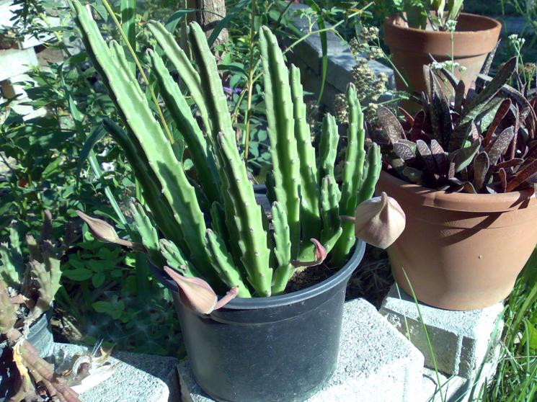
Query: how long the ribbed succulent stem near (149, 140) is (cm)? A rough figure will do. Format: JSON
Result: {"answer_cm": 35}
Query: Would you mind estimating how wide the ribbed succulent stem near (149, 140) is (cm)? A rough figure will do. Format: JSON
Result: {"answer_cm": 3}
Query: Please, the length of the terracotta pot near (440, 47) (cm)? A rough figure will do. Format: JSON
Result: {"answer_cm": 21}
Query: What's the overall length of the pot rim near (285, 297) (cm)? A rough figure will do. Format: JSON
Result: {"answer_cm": 22}
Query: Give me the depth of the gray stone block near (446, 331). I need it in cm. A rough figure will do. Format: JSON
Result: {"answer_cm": 116}
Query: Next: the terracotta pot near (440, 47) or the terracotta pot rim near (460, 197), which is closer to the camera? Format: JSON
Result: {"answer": "terracotta pot rim"}
